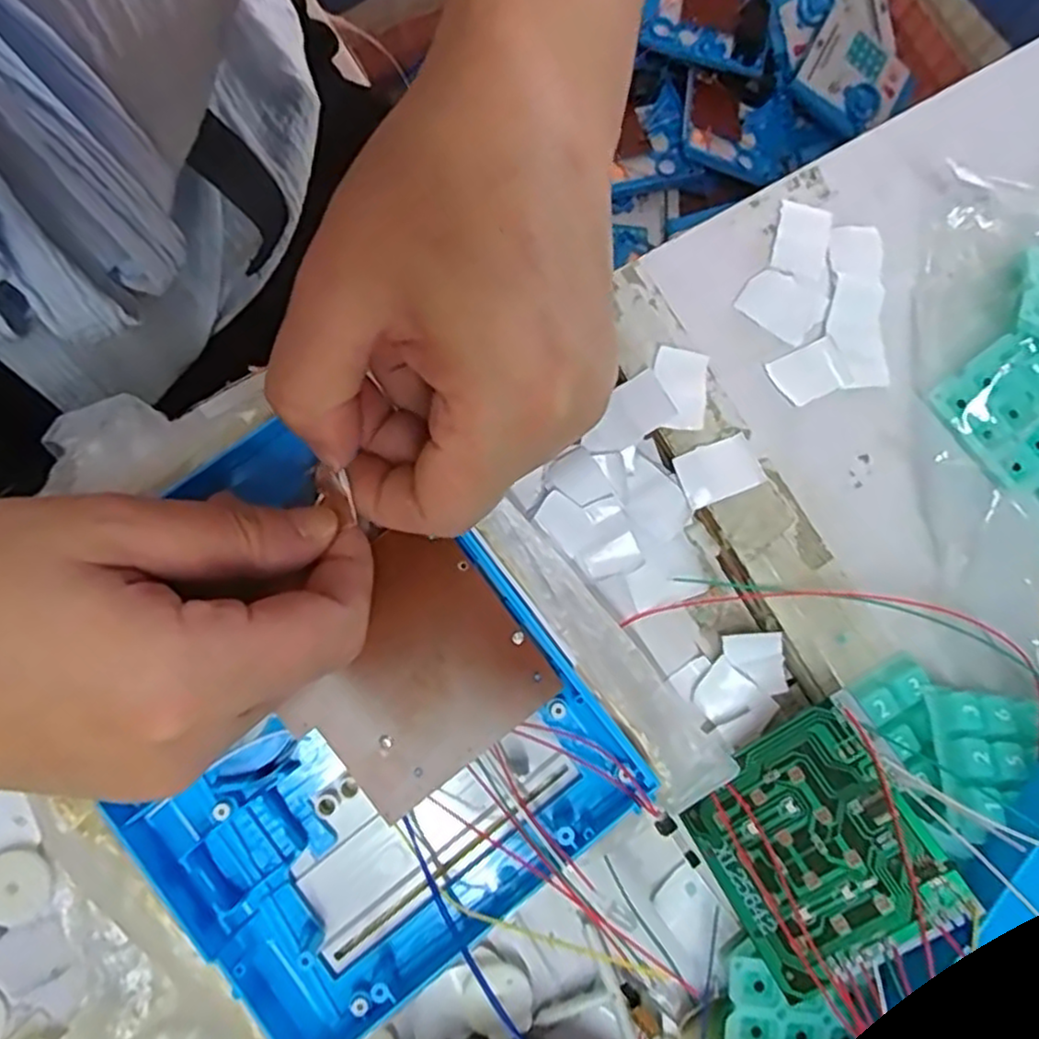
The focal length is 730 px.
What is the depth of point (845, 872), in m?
0.24
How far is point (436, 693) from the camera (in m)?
0.23
